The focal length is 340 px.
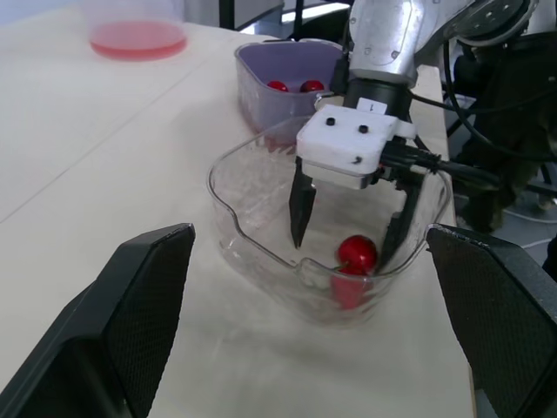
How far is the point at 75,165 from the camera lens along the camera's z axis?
347 millimetres

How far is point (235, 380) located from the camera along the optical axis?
0.210 m

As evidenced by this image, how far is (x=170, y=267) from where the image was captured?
0.081 m

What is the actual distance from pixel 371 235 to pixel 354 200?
4.5cm

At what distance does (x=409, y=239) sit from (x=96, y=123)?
0.375m

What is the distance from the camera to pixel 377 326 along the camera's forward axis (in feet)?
0.799

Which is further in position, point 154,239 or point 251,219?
point 251,219

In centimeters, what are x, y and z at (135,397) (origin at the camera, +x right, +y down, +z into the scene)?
(-2.8, 3.5, 6.5)

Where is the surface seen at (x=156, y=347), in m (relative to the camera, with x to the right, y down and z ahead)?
(-0.027, 0.028, 0.072)

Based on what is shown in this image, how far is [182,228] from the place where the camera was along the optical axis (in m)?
0.094

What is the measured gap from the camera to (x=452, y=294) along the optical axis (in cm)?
8.8

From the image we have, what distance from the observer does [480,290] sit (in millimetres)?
75

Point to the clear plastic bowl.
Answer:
[227,187]

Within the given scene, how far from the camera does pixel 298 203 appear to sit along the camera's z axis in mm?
266

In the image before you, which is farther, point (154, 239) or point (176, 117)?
point (176, 117)

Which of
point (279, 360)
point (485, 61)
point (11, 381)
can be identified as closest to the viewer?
point (11, 381)

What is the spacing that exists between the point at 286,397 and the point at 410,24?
240mm

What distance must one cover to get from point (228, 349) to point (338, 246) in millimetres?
124
